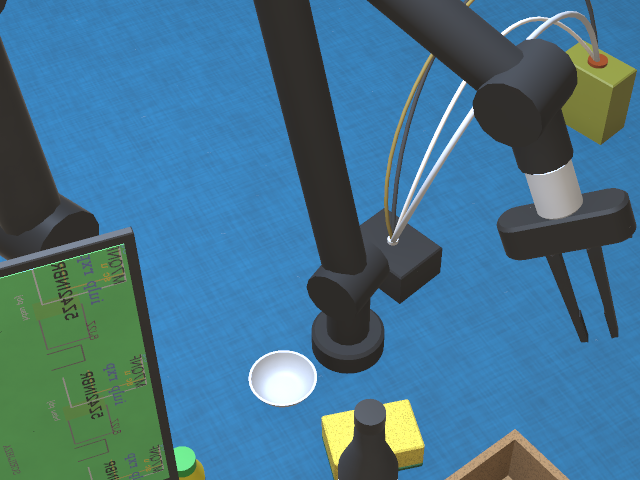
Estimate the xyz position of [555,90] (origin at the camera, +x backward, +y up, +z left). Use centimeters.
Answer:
(-103.1, 12.9, -20.4)

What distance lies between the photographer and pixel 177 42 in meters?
1.874

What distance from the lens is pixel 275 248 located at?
1572 millimetres

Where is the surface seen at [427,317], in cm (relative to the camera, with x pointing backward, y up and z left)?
(-148.9, -9.7, -13.4)

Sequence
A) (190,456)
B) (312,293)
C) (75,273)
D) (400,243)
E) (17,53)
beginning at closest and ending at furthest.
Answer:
(75,273)
(190,456)
(312,293)
(400,243)
(17,53)

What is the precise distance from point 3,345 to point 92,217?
1.499 feet

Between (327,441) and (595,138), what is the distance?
25.59 inches

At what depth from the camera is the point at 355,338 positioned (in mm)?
1409

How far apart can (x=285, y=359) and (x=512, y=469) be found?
0.298 meters

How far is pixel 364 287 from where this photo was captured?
1.336 metres

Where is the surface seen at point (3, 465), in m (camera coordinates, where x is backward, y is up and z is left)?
(-1.061, -0.201, 0.282)

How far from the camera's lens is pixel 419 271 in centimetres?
149.2

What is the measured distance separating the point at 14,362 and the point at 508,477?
603 millimetres

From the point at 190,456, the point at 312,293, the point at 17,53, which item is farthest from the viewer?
the point at 17,53

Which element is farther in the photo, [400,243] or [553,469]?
[400,243]

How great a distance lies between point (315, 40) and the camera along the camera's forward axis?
3.790 feet

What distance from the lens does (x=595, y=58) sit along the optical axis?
1.642 m

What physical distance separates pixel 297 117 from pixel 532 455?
43.5 cm

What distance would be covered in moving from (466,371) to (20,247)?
0.543 metres

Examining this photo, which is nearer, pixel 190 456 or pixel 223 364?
pixel 190 456

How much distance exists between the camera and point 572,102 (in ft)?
5.559

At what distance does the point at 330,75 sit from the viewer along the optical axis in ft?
5.952

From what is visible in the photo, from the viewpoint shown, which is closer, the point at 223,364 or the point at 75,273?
the point at 75,273
